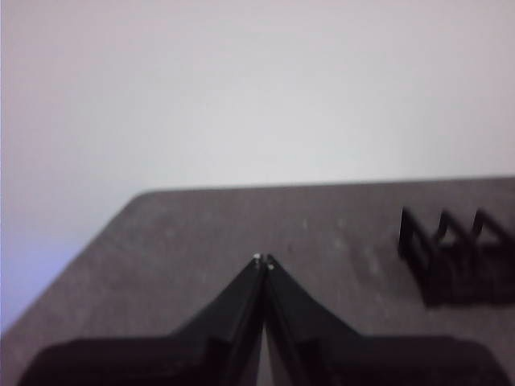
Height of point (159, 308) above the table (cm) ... 0.0
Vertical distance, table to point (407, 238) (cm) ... 3.3
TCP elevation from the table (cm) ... 22.2
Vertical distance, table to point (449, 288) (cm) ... 1.7
